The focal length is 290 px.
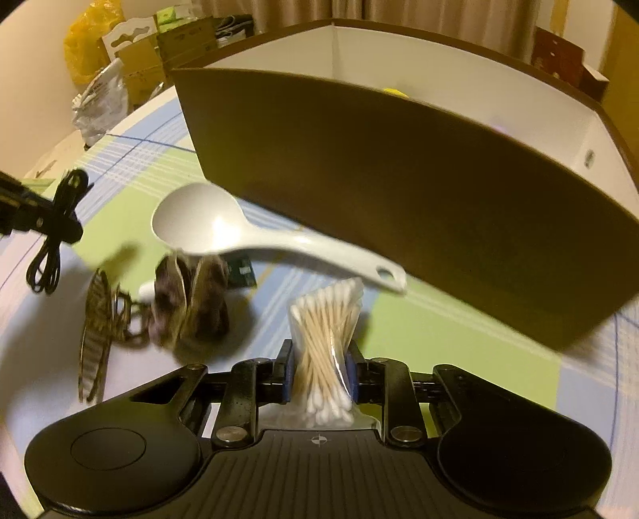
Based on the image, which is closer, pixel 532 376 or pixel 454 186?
pixel 454 186

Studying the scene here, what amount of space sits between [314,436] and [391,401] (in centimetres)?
2.4

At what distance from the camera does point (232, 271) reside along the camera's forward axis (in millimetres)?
195

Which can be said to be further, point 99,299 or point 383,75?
point 383,75

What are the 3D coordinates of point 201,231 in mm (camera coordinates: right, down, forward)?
(-87, -33, 208)

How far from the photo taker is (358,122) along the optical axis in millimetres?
129

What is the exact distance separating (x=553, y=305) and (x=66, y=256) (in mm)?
397

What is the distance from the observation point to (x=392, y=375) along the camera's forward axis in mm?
84

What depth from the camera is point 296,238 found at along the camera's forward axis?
19.7 centimetres

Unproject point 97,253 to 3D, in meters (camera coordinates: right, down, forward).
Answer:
(-0.203, -0.021, 0.218)

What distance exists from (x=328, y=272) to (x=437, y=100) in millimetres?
266

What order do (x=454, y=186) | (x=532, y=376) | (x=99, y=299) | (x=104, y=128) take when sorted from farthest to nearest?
(x=104, y=128) → (x=99, y=299) → (x=532, y=376) → (x=454, y=186)

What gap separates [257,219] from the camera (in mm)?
232

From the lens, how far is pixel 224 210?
0.216 m

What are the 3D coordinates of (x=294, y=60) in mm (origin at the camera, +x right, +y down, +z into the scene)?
(-27, -238, 266)

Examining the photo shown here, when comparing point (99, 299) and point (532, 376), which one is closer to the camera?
point (532, 376)

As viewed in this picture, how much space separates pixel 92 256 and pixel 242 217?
0.152 metres

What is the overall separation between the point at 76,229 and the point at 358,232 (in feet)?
0.657

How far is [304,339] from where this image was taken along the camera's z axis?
0.122 meters

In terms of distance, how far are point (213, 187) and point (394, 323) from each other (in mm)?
166

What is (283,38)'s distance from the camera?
23.4 cm

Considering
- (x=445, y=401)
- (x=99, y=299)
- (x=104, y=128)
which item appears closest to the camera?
(x=445, y=401)

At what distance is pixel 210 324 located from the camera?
5.58 inches
